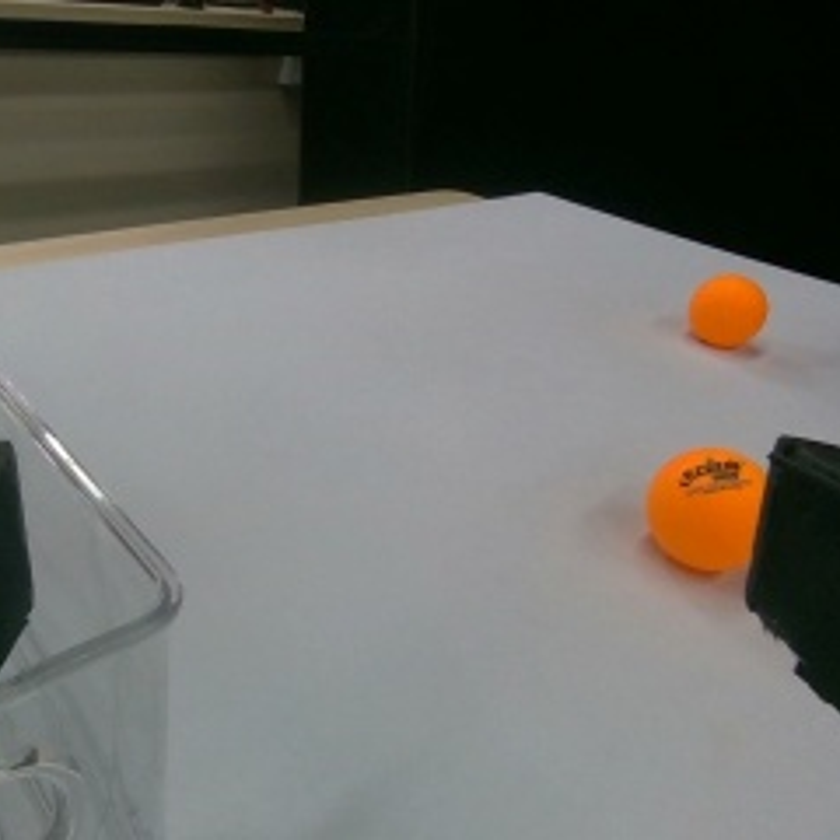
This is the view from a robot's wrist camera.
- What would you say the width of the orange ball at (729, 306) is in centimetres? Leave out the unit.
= 4.0
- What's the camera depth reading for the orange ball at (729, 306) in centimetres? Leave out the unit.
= 40.8
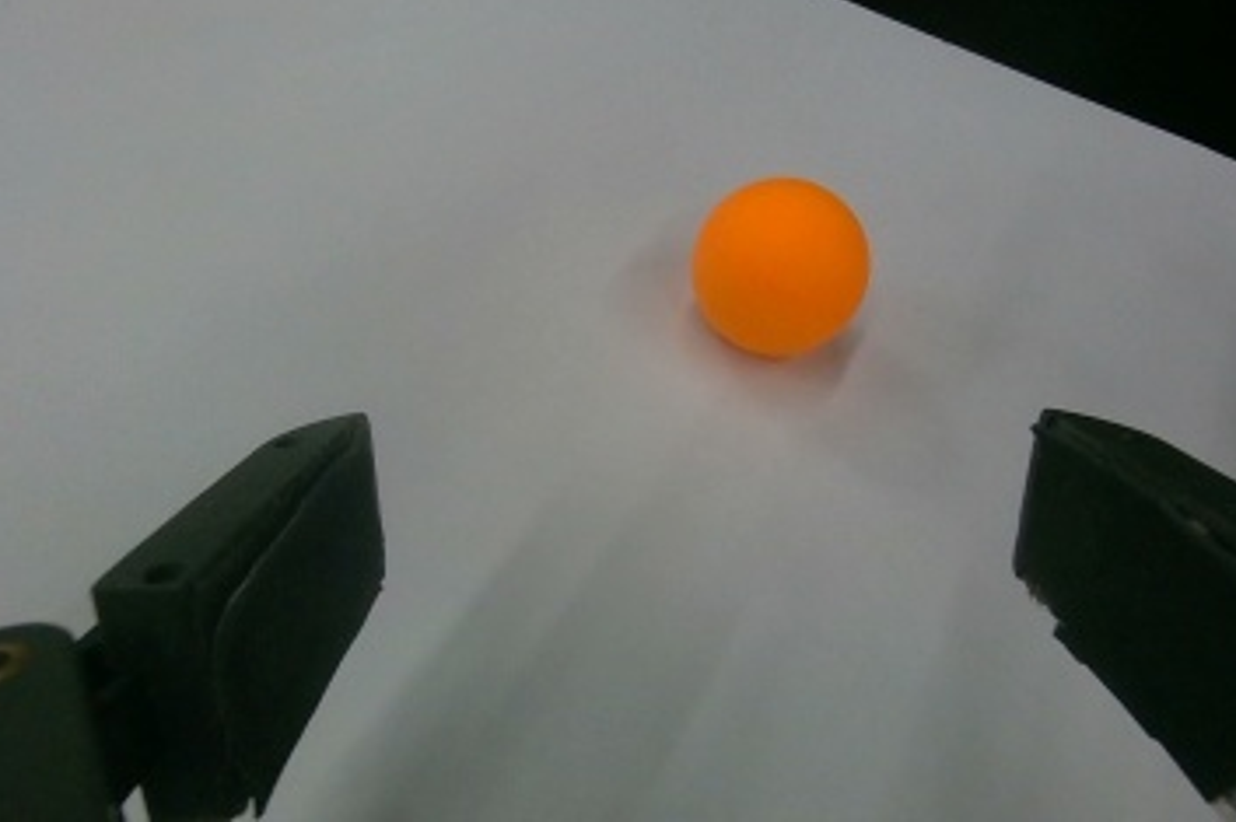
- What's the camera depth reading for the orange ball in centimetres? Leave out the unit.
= 15.9
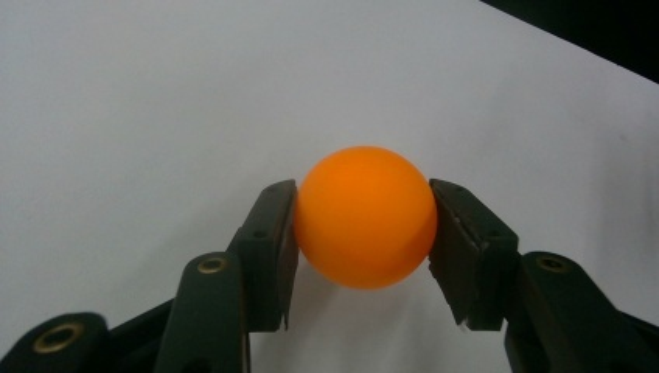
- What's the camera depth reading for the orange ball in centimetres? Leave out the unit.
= 6.9
